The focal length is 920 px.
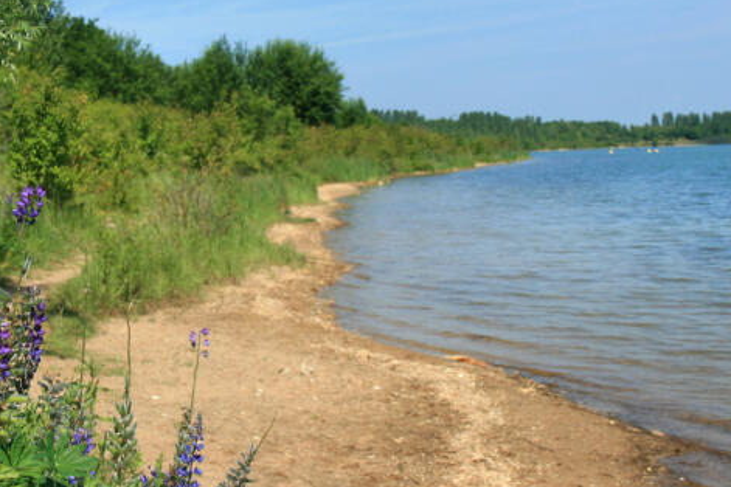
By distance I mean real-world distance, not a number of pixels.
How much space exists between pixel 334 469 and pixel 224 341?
12.7 ft

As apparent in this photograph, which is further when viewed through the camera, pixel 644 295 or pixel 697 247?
pixel 697 247

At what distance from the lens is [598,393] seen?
9.30 meters

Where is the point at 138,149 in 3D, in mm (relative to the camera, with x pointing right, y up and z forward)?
(-4315, 1784, 17125)

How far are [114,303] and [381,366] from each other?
327 centimetres

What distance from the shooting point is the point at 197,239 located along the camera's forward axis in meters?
14.4

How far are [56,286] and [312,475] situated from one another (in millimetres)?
5938

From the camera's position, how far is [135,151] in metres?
16.6

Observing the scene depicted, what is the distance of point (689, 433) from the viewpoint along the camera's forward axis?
8015 millimetres

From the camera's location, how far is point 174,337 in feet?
33.0

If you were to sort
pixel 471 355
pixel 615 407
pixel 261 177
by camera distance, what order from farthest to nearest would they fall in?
1. pixel 261 177
2. pixel 471 355
3. pixel 615 407

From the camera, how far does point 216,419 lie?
24.0 feet

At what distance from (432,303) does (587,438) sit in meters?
6.64

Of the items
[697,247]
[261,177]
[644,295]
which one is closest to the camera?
[644,295]

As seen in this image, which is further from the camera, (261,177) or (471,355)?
(261,177)

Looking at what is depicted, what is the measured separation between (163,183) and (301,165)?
30122mm

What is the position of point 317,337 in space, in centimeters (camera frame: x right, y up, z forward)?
(-59, -111, 1103)

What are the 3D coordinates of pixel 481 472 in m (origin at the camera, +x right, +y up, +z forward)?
(0.81, -1.62, 6.76)

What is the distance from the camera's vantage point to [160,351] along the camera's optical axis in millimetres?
9275

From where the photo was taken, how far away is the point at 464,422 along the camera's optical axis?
789 centimetres

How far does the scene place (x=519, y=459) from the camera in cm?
712

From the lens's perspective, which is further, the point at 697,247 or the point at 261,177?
the point at 261,177

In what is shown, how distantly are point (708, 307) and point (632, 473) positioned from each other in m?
7.45
